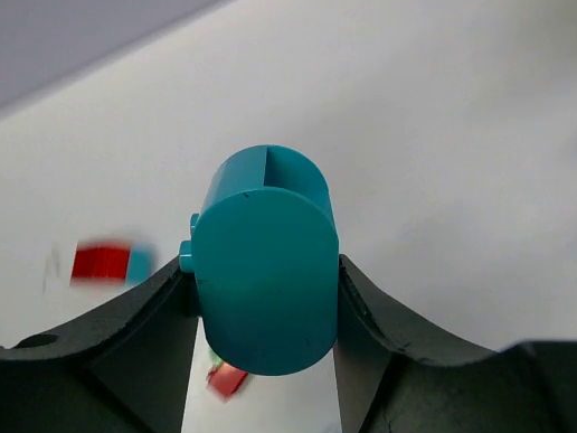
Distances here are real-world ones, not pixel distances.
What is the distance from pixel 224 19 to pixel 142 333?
0.443 meters

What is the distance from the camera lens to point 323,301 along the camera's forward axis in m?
0.118

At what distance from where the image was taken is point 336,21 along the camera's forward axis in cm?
45.3

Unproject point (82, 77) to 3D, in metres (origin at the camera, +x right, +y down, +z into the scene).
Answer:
(-0.214, -0.144, 0.446)

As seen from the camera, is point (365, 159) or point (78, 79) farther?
point (78, 79)

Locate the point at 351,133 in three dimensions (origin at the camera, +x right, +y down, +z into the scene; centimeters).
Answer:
(6.0, -7.9, 41.5)

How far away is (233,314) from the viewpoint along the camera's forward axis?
0.391ft

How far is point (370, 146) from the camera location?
411 mm

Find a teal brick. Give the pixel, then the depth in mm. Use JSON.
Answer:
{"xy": [263, 252], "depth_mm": 112}

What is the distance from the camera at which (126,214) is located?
1.319 ft

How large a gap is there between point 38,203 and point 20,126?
0.088 meters

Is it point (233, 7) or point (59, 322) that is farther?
point (233, 7)

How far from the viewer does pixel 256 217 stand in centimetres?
10.8

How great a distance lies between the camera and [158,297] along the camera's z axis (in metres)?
0.102

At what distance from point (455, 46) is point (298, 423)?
0.383 meters

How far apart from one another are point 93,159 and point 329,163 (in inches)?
8.96

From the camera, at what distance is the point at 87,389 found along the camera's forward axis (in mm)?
61

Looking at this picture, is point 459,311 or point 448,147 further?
point 448,147
